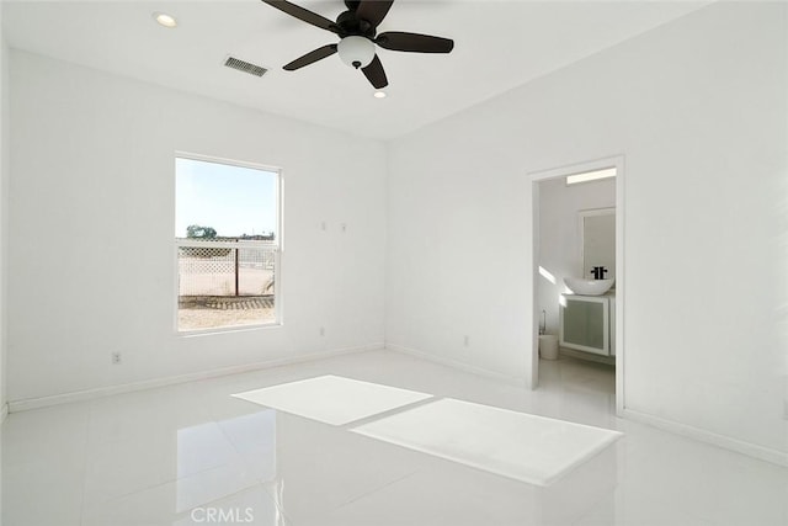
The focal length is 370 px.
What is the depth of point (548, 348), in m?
4.97
